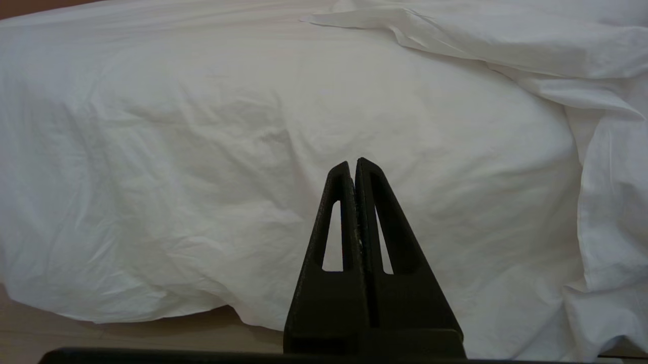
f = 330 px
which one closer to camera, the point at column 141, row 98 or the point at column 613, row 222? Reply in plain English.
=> The point at column 613, row 222 is closer to the camera.
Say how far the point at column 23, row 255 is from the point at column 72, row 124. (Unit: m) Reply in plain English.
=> Straight line: 0.206 meters.
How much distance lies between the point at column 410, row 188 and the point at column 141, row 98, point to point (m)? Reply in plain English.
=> Estimated: 0.375 meters.
